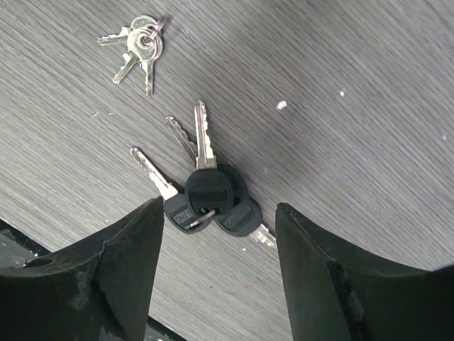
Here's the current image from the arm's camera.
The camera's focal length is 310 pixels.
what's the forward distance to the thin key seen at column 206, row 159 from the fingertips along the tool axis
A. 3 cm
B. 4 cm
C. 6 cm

A. 3 cm

